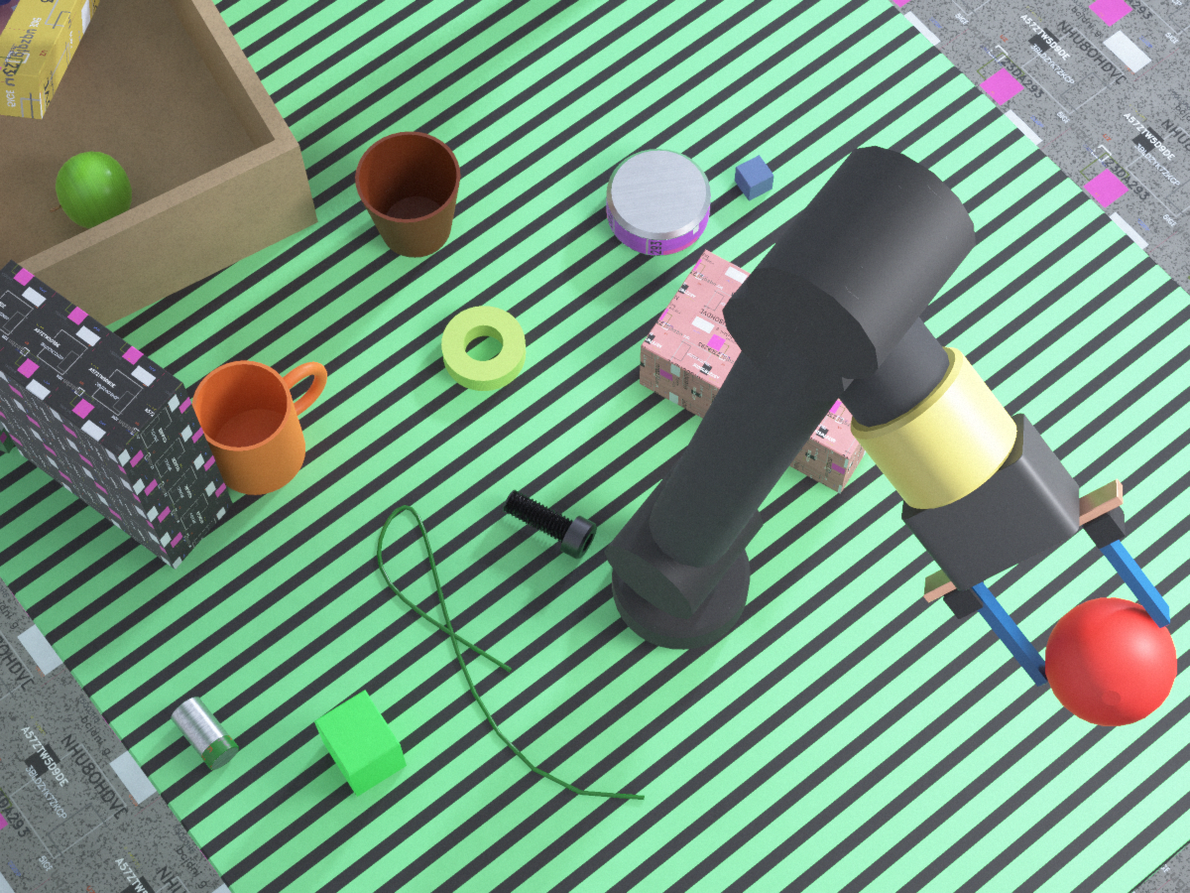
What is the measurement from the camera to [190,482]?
5.380 feet

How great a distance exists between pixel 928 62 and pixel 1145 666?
2.585ft

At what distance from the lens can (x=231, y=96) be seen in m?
1.840

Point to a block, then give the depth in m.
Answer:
(754, 178), 1.821 m

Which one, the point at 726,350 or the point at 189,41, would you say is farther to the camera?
the point at 189,41

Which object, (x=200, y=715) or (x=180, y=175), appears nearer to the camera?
(x=200, y=715)

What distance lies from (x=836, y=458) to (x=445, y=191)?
0.395m

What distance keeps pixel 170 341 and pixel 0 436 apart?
15.6 cm

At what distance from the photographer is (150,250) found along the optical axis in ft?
5.700

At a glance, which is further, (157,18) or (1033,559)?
(157,18)

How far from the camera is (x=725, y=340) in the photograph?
5.610 ft

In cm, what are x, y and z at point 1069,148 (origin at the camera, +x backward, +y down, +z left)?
(-287.9, -38.6, -61.5)

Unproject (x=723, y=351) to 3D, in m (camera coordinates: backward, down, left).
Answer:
(-1.706, -0.073, -0.099)

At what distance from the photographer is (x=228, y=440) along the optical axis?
1.751m

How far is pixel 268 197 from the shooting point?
1.763 meters

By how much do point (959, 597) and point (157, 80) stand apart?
93.6 cm

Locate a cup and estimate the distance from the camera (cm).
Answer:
(410, 191), 183.2 cm

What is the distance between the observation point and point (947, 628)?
1688 mm

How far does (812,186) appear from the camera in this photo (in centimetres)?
184.4
